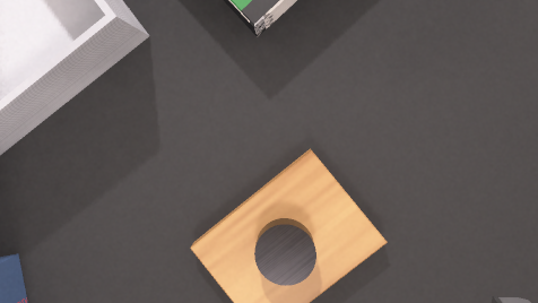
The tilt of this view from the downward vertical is 5 degrees.
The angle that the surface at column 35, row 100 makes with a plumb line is 0 degrees.
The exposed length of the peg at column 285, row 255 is 1.1 cm.
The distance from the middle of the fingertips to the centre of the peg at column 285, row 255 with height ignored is 1.3 cm.
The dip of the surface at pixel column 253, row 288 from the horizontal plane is 0 degrees.
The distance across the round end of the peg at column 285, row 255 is 2.3 cm.
